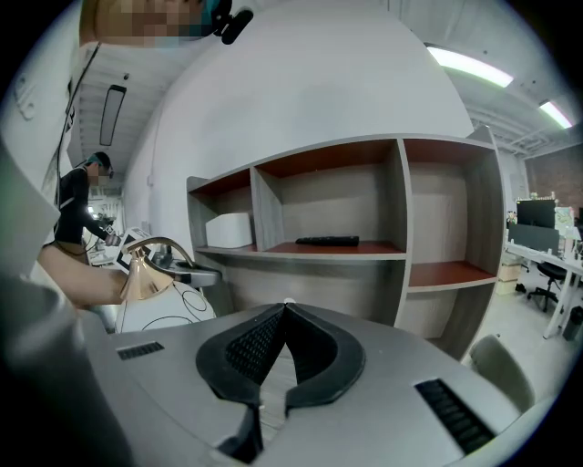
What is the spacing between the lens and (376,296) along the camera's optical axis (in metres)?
0.346

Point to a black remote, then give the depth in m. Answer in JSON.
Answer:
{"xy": [327, 240], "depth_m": 0.324}

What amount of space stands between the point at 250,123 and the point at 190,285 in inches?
22.04

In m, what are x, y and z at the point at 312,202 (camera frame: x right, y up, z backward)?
(0.061, 0.089, -0.391)

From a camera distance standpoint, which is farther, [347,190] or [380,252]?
[347,190]

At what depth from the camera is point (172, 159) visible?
691 millimetres

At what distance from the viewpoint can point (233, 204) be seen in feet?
1.666

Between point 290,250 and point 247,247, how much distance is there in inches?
5.64

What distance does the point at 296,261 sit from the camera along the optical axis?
0.429m

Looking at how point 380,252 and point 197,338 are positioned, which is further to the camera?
point 380,252

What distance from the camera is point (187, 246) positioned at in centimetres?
69.6

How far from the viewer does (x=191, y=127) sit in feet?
1.910

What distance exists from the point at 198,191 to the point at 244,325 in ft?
1.700

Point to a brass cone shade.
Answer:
(144, 275)

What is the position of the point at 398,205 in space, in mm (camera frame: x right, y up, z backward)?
(215, 54, -234)

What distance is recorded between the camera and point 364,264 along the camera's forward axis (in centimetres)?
35.1

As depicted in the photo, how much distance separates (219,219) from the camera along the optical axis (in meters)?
0.398

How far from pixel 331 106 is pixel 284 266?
1.748ft

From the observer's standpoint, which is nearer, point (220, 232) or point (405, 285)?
point (405, 285)
